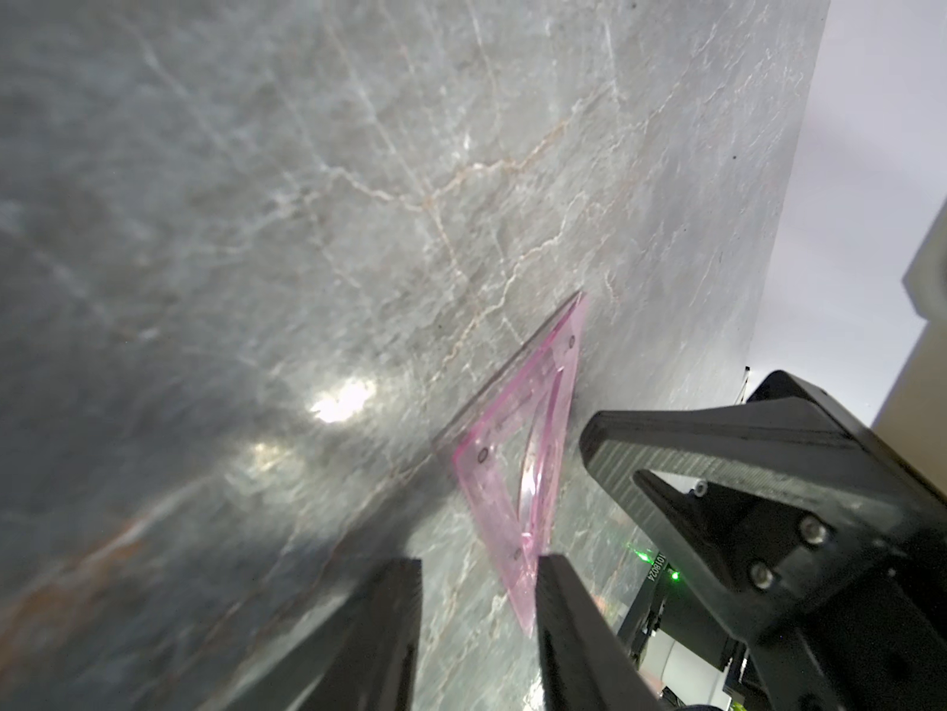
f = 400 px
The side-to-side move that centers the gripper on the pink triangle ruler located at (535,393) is 0.02 meters right.
